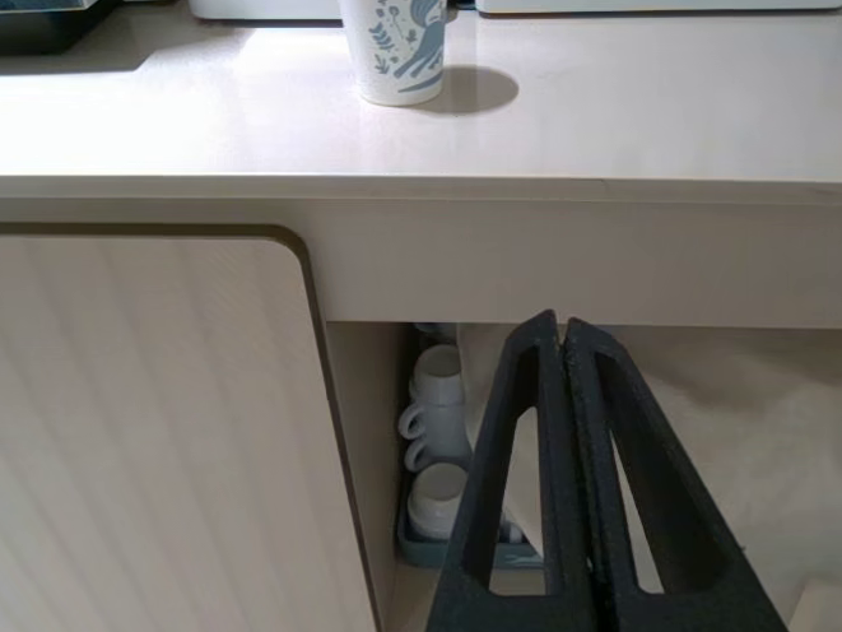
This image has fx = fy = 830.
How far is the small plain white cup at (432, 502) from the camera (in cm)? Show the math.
Physical span ~ 7.4 cm
Edge pixels: (424, 537), (443, 464)
Span in the image = sqrt((443 - 424)**2 + (537 - 464)**2) = 75 px
Distance from the camera = focal length * physical span / span in the image = 830 * 7.4 / 75 = 81.9 cm
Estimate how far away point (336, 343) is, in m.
0.551
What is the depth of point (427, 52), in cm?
48.4
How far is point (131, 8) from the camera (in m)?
0.642
